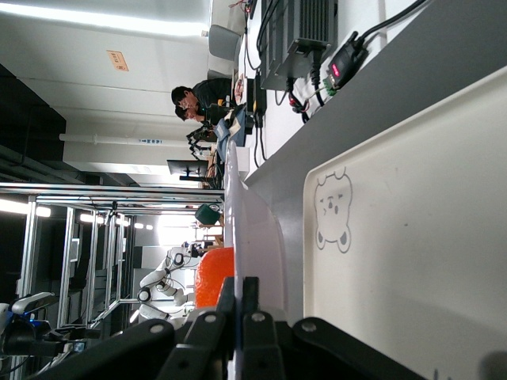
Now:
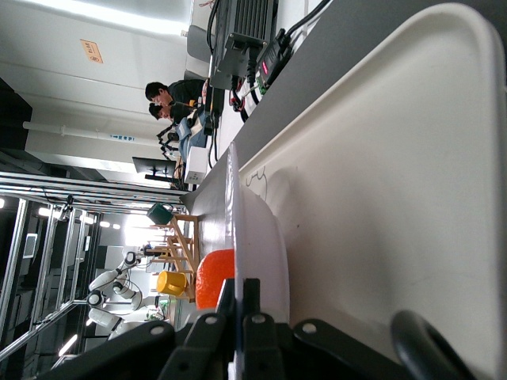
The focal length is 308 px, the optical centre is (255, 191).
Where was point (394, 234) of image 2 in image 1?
out of view
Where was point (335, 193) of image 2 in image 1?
[459, 194]
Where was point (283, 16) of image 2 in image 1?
[347, 17]
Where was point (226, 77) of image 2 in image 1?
[280, 79]
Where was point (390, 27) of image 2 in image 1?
out of view
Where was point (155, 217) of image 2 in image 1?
[203, 217]
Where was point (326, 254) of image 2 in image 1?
[453, 251]
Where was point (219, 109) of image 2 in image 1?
[262, 109]
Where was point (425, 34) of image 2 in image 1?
out of view
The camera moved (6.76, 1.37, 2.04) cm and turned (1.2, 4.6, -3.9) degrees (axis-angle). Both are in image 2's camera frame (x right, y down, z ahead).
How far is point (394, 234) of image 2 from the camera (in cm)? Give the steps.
In image 1: out of view, so can't triangulate
Depth ≈ 13.5 cm
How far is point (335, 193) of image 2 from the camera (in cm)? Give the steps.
In image 1: (459, 194)
Lens distortion: small
Corrected for the turn = (459, 194) rotated by (-1.2, -4.6, 3.9) degrees = (424, 213)
Parallax in x = 424 - 335 = 89 px
Pixels from centre = 424 - 255 = 169 px
Depth = (focal length · move right - pixels from centre · move ahead) / parallax = (308 · 6.76 - 169 · 2.04) / 89 = (2082.08 - 344.76) / 89 = 1737.32 / 89 = 19.5 cm
